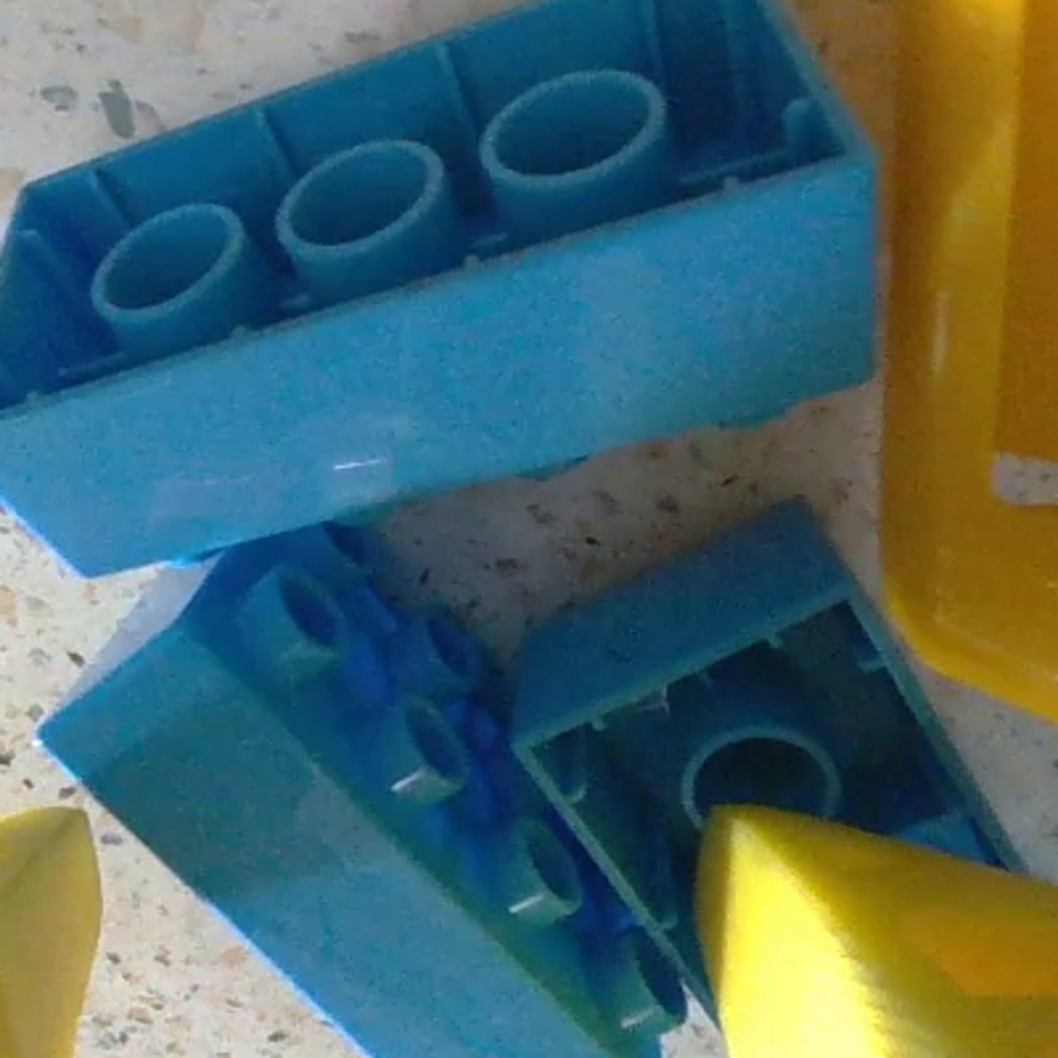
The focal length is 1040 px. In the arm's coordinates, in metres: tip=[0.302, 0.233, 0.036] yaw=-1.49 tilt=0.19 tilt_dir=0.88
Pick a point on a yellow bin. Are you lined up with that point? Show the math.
Yellow bin: pixel (1054, 331)
Where the gripper would land: (394, 858)
Gap right in the image ~ 0.041 m
Gap up in the image ~ 0.050 m
Image right, in the arm's axes = (cos(yaw), sin(yaw)) = (cos(-1.49), sin(-1.49)) = (0.081, -0.997)
Image up, in the arm's axes = (-sin(yaw), cos(yaw)) = (0.997, 0.081)
Move = gap right * image right + gap up * image up = 0.041 * (0.081, -0.997) + 0.050 * (0.997, 0.081) = (0.053, -0.037) m
New position = tip + move = (0.302, 0.233) + (0.053, -0.037) = (0.355, 0.196) m
Length of the move = sqrt(0.053**2 + (-0.037)**2) = 0.065 m
Lined up (within 0.02 m)? 0.065 >= 0.02, so no
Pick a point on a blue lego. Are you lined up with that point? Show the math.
Blue lego: pixel (678, 265)
Where the gripper would land: (394, 858)
Gap right in the image ~ 0.019 m
Gap up in the image ~ 0.054 m
Image right, in the arm's axes = (cos(yaw), sin(yaw)) = (cos(-1.49), sin(-1.49)) = (0.081, -0.997)
Image up, in the arm's axes = (-sin(yaw), cos(yaw)) = (0.997, 0.081)
Move = gap right * image right + gap up * image up = 0.019 * (0.081, -0.997) + 0.054 * (0.997, 0.081) = (0.055, -0.015) m
New position = tip + move = (0.302, 0.233) + (0.055, -0.015) = (0.357, 0.218) m
Length of the move = sqrt(0.055**2 + (-0.015)**2) = 0.057 m
Lined up (within 0.02 m)? 0.057 >= 0.02, so no
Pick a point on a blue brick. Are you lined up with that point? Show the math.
Blue brick: pixel (736, 675)
Where the gripper would land: (394, 858)
Gap right in the image ~ 0.029 m
Gap up in the image ~ 0.017 m
Image right, in the arm's axes = (cos(yaw), sin(yaw)) = (cos(-1.49), sin(-1.49)) = (0.081, -0.997)
Image up, in the arm's axes = (-sin(yaw), cos(yaw)) = (0.997, 0.081)
Move = gap right * image right + gap up * image up = 0.029 * (0.081, -0.997) + 0.017 * (0.997, 0.081) = (0.019, -0.028) m
New position = tip + move = (0.302, 0.233) + (0.019, -0.028) = (0.321, 0.205) m
Length of the move = sqrt(0.019**2 + (-0.028)**2) = 0.034 m
Lined up (within 0.02 m)? 0.034 >= 0.02, so no
